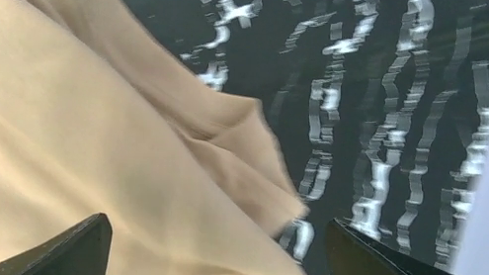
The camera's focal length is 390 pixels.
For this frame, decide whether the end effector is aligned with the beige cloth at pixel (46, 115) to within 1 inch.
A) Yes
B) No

B

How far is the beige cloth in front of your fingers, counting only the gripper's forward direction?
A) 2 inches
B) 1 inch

B

